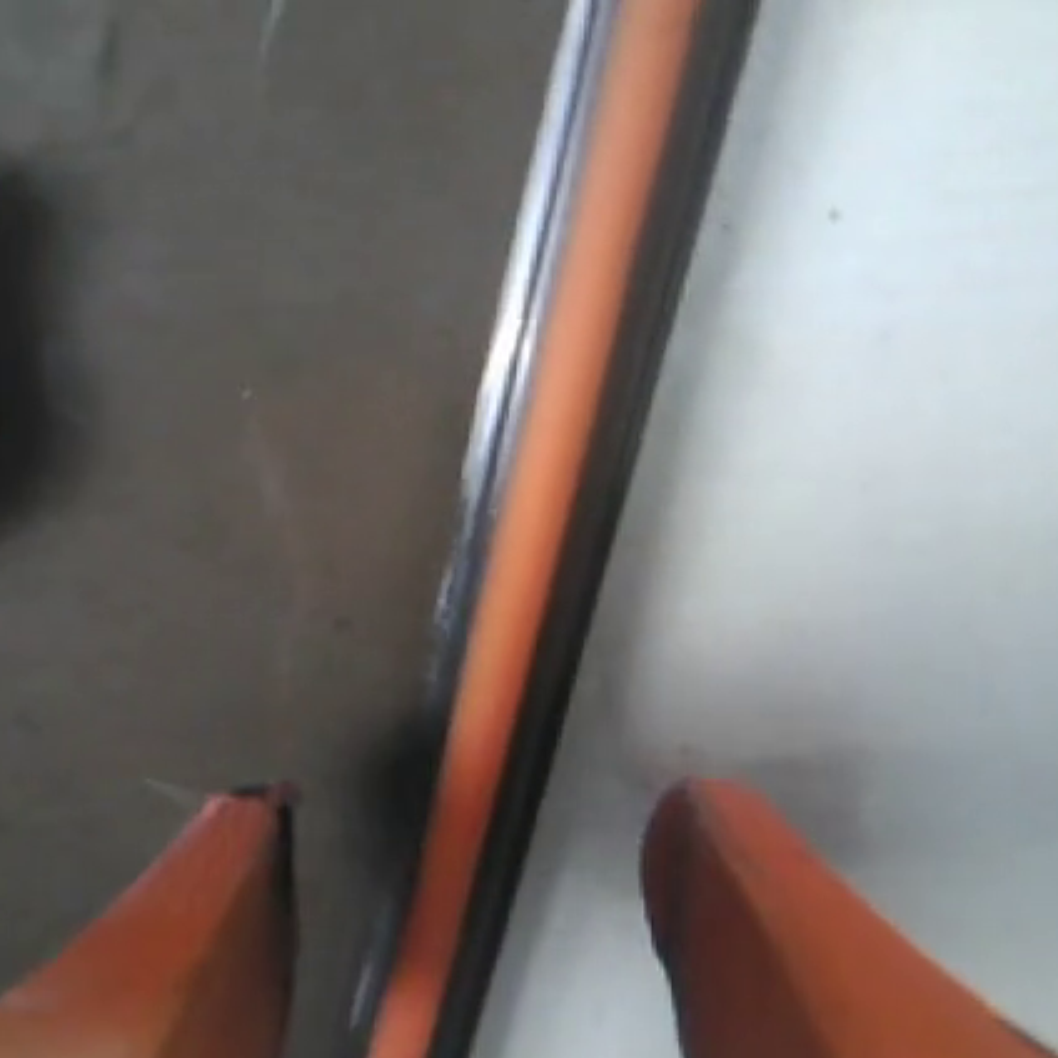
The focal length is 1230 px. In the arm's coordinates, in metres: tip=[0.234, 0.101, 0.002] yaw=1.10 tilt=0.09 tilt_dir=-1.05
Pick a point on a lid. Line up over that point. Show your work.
Lid: pixel (150, 375)
Spot straight below the gripper: (492, 816)
Gap right in the image: about -0.034 m
Gap up in the image: about 0.043 m
Image right, in the arm's axes = (cos(yaw), sin(yaw)) = (cos(1.10), sin(1.10)) = (0.454, 0.891)
Image up, in the arm's axes = (-sin(yaw), cos(yaw)) = (-0.891, 0.454)
Move = gap right * image right + gap up * image up = -0.034 * (0.454, 0.891) + 0.043 * (-0.891, 0.454) = (-0.054, -0.011) m
Goal = tip + move = (0.234, 0.101) + (-0.054, -0.011) = (0.180, 0.090) m
Distance to move = sqrt((-0.054)^2 + (-0.011)^2) = 0.055 m
Lined up before moving (within 0.02 m)? 0.055 >= 0.02, so no
